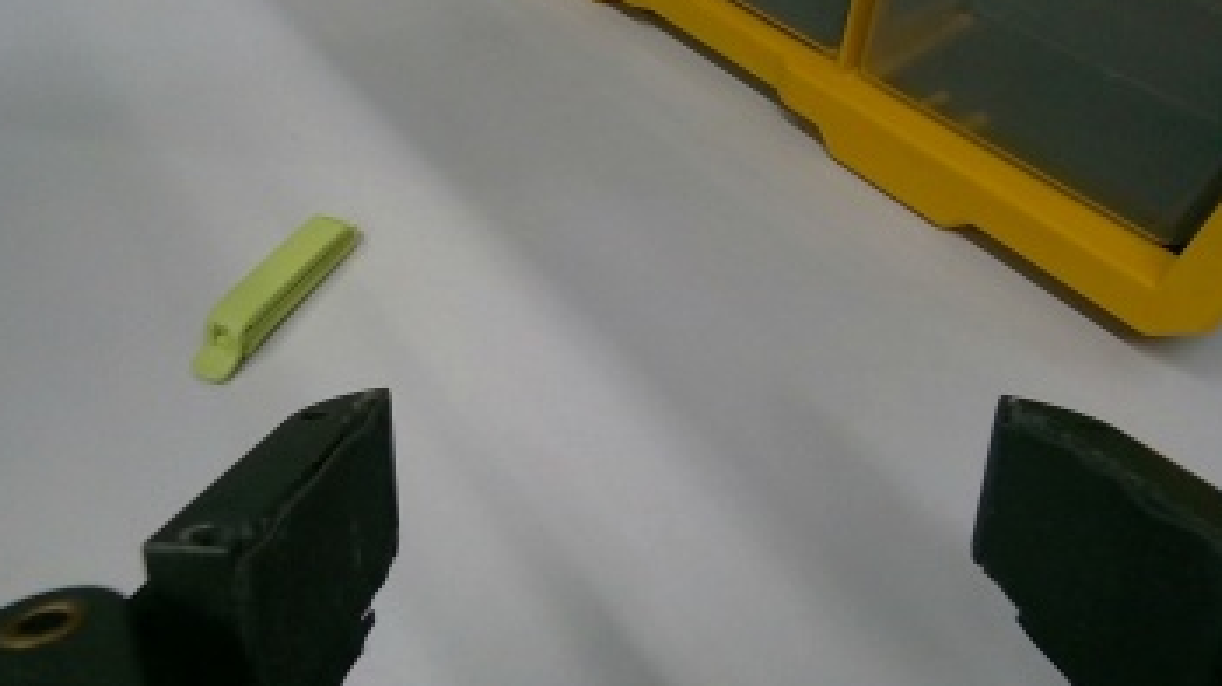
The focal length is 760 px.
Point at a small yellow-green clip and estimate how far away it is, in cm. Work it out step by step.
Position in the image: (264, 295)
Edge pixels: (192, 371), (341, 222)
Span in the image = √((341 − 192)² + (371 − 222)²) = 211 px
Real span ≈ 6.4 cm
Depth = focal length × real span ÷ span in the image = 760 × 6.4 ÷ 211 = 23.1 cm
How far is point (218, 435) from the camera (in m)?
0.210
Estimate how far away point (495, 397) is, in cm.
21.4
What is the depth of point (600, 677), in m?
0.166
